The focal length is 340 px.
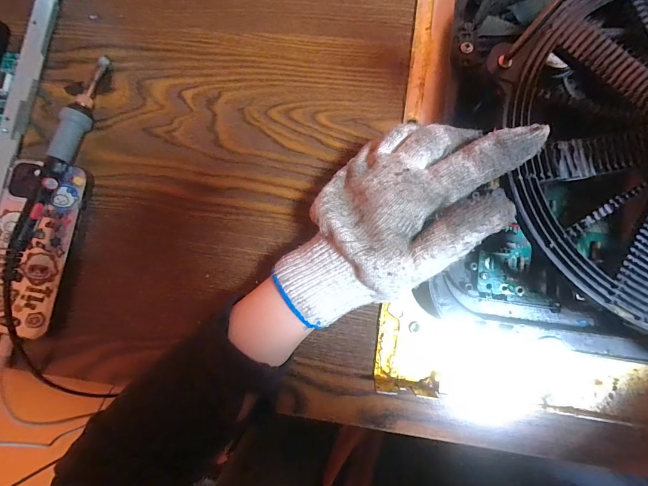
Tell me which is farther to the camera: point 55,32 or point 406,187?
point 55,32

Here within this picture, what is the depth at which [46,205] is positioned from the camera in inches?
10.48

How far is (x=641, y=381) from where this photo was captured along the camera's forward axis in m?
0.243

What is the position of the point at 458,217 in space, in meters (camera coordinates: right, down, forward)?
(0.072, -0.014, 0.180)

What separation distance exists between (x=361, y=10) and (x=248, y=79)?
116mm

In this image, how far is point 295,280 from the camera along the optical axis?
8.54 inches

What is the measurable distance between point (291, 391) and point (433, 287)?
13.4 centimetres

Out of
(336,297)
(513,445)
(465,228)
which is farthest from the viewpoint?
(513,445)

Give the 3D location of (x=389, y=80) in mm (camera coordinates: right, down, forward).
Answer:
(56, -138, 288)

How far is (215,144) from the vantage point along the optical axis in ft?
0.951

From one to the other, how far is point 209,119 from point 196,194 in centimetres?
6.7

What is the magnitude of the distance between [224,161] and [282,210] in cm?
6.6

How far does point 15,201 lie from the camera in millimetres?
275

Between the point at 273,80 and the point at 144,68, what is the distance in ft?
0.383

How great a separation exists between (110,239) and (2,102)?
0.156m

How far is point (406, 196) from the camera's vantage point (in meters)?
0.191

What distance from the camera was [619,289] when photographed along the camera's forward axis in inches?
7.40

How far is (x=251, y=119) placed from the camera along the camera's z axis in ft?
0.956

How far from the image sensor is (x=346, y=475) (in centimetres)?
46.9

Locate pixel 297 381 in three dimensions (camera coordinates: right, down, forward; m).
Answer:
(-0.020, 0.107, 0.262)

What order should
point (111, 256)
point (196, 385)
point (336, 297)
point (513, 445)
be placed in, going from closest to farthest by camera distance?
point (336, 297)
point (513, 445)
point (111, 256)
point (196, 385)

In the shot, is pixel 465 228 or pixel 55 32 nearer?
pixel 465 228

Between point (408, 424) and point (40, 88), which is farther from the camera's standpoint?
point (40, 88)
